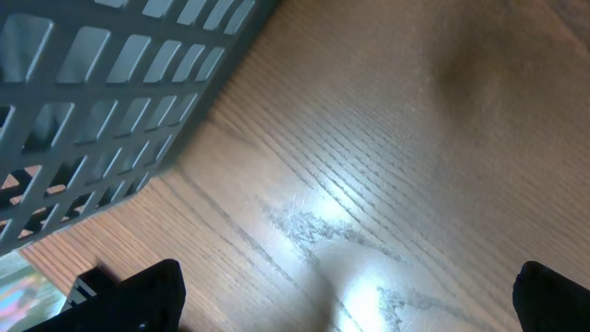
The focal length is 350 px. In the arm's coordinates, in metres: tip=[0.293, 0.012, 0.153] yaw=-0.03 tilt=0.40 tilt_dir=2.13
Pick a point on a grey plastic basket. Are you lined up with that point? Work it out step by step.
Grey plastic basket: at (127, 34)
Going straight down, the gripper lands at: (397, 175)
Error right in the picture ≈ -0.103 m
Error up in the picture ≈ 0.077 m
Picture right, in the arm's axes = (cos(yaw), sin(yaw)) = (cos(-0.03), sin(-0.03)) = (1.000, -0.030)
Picture up, in the arm's axes = (-sin(yaw), cos(yaw)) = (0.030, 1.000)
Move = error right × picture right + error up × picture up = -0.103 × (1.000, -0.030) + 0.077 × (0.030, 1.000) = (-0.101, 0.080) m
Goal = tip + move = (0.293, 0.012) + (-0.101, 0.080) = (0.192, 0.092) m
Length of the move = √((-0.101)² + 0.080²) = 0.129 m
Lined up (within 0.02 m)? 0.129 ≥ 0.02, so no
